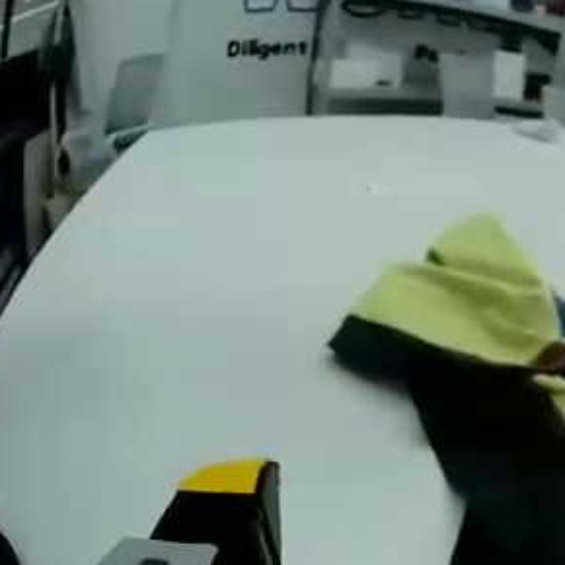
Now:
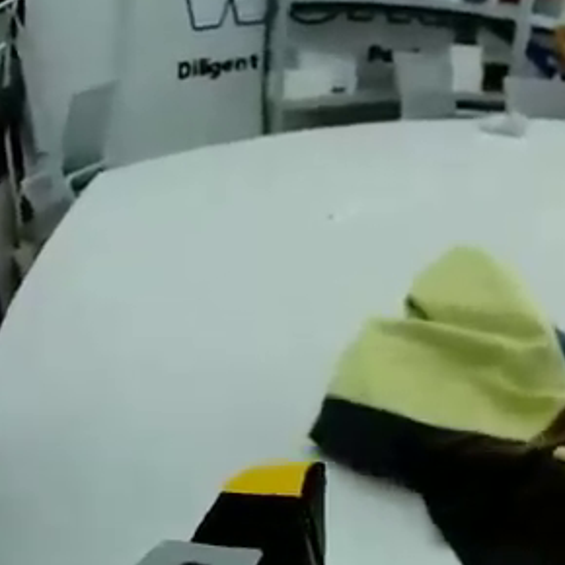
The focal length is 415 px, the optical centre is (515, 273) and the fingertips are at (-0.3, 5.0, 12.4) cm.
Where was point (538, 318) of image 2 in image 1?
[538, 275]
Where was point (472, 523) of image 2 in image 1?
[454, 425]
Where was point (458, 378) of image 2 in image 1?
[463, 313]
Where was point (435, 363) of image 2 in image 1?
[444, 299]
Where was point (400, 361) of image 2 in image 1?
[414, 295]
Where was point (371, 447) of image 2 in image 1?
[379, 357]
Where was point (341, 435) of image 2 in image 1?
[356, 346]
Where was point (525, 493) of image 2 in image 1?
[504, 406]
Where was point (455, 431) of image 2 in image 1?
[453, 352]
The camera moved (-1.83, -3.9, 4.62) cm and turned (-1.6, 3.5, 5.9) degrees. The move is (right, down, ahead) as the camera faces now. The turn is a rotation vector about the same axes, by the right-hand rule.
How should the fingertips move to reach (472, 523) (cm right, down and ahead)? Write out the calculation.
In image 1: (454, 425)
Lens distortion: too large to triangulate
Depth ≈ 18.2 cm
Right of the camera ≈ -2.2 cm
Down from the camera ≈ 12.6 cm
Offset = (right, down, depth) − fingertips = (-2.2, 12.6, 18.2) − (-0.3, 5.0, 12.4) = (-1.9, 7.6, 5.8) cm
Between the fingers? no
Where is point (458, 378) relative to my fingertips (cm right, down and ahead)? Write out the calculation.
In image 1: (463, 313)
Lens distortion: small
With the camera's turn undone = (463, 313) rotated by (1.6, -3.5, -5.9) degrees = (441, 308)
Parallax in y = 308 − 378 = -70 px
Pixels from centre = 308 − 273 = 35 px
Depth = (focal length × move down − pixels from centre × move ahead) ÷ parallax = (415 × (-3.9) − 35 × 4.62) ÷ (-70) = (-1618.5 − 161.7) ÷ (-70) = -1780.2 ÷ (-70) = 25.4 cm
Right of the camera ≈ -3.6 cm
Down from the camera ≈ 6.6 cm
Offset = (right, down, depth) − fingertips = (-3.6, 6.6, 25.4) − (-0.3, 5.0, 12.4) = (-3.3, 1.6, 13.0) cm
Between the fingers? no
